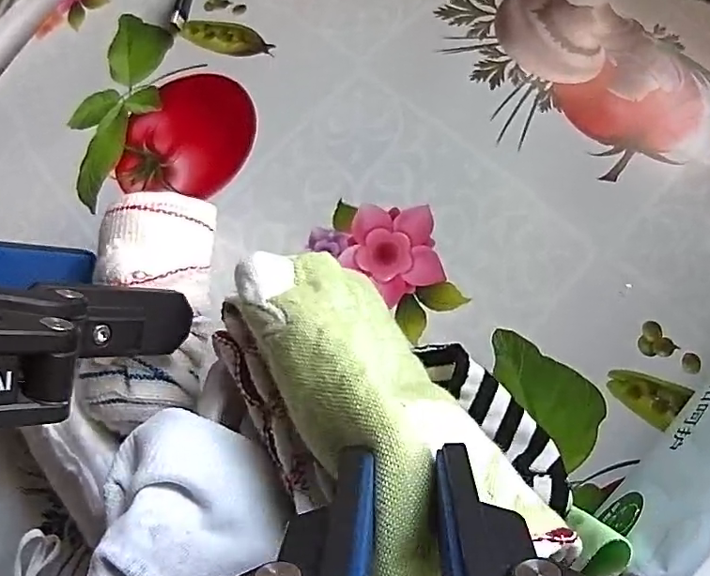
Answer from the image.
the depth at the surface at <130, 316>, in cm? 14.5
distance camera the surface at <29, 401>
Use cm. 9.6
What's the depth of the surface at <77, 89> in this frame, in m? 0.259
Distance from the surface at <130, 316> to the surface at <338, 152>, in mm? 110
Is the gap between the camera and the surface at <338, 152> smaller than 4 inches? No
